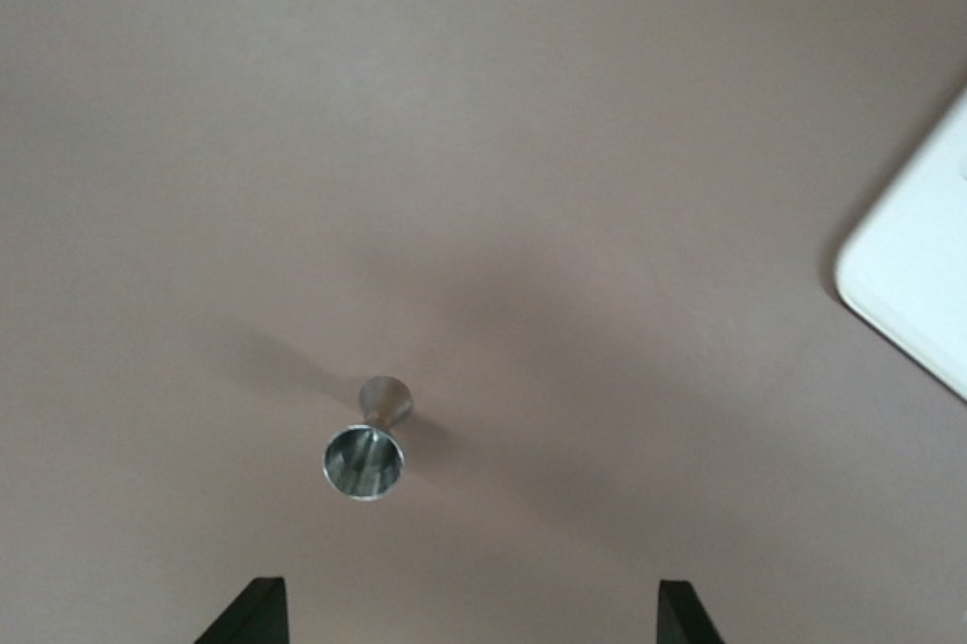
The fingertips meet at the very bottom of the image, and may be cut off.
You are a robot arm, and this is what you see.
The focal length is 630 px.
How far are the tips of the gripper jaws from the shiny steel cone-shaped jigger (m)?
About 0.241 metres

